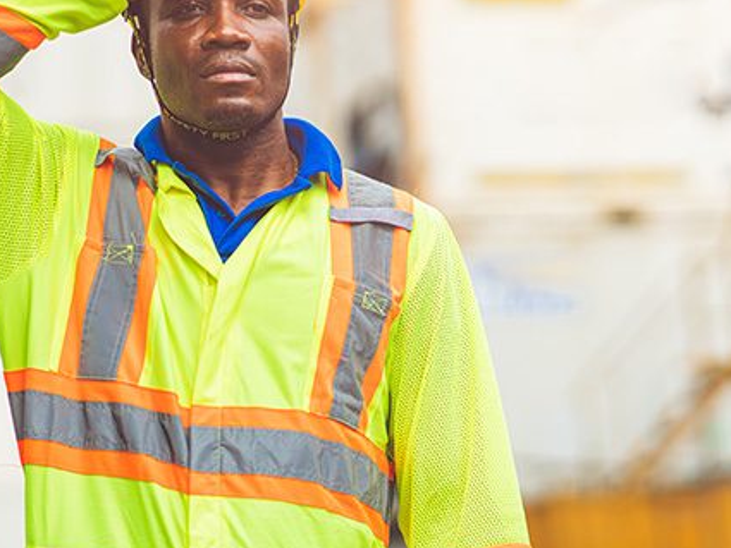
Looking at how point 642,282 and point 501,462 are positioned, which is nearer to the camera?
point 501,462

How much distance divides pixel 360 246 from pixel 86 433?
0.43 metres

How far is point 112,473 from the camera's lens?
2447mm

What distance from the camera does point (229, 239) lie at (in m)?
2.59

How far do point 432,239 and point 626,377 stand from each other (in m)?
16.3

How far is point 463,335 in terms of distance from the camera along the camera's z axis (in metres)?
2.65

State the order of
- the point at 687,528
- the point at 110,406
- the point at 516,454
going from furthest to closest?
the point at 516,454, the point at 687,528, the point at 110,406

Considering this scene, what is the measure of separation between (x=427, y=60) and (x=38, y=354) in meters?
16.5

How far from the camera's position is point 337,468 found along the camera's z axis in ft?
8.17

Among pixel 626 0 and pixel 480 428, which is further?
pixel 626 0

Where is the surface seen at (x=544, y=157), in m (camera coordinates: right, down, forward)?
(1.71, -1.12, 19.11)

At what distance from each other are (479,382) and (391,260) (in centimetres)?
20

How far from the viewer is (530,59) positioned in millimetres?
19261

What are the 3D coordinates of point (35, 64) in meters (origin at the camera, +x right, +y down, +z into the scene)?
(-2.38, -1.51, 14.48)

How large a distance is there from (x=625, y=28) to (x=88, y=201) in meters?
17.2

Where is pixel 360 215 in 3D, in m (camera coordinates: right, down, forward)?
(-0.01, -0.08, 2.64)

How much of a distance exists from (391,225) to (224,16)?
353mm

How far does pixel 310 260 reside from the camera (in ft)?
8.41

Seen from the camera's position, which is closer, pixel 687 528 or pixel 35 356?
pixel 35 356

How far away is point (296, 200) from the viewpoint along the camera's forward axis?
2.64m

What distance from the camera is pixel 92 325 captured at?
2.52 m

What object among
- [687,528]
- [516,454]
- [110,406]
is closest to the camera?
[110,406]

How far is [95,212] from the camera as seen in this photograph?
2.60 m
